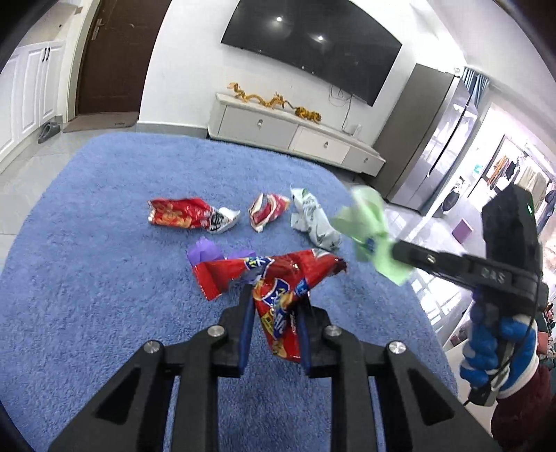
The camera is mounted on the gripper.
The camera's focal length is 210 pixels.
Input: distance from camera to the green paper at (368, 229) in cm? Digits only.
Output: 18.2
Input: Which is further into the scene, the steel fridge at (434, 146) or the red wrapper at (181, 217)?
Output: steel fridge
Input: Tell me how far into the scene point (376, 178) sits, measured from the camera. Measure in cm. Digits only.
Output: 217.3
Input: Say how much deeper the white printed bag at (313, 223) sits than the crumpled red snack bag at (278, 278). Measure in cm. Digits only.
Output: 16.1
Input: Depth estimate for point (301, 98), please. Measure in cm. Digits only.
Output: 156.3
